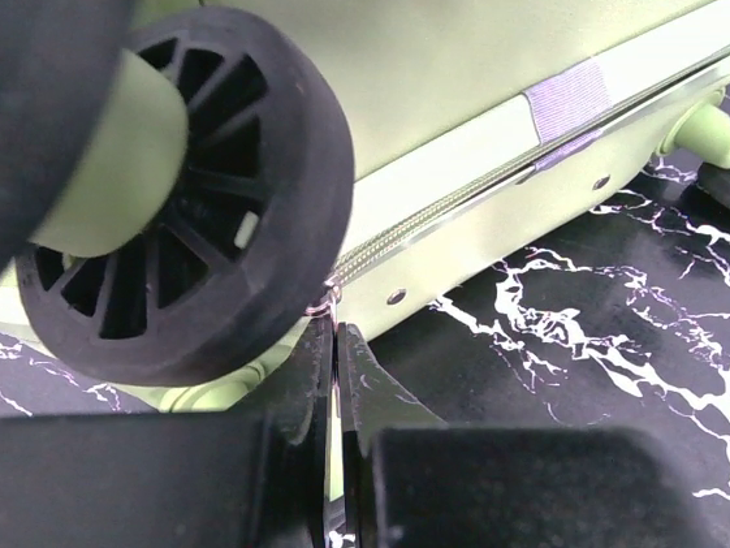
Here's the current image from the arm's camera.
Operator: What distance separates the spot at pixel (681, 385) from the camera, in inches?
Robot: 9.5 in
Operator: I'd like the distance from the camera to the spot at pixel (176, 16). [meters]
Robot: 0.080 m
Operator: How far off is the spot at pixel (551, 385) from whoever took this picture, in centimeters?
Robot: 24.4 cm
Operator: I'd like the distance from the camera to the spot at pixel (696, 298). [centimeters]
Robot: 26.6 cm
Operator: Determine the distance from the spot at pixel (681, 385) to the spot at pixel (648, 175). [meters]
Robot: 0.138 m
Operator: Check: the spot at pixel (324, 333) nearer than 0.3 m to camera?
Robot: yes
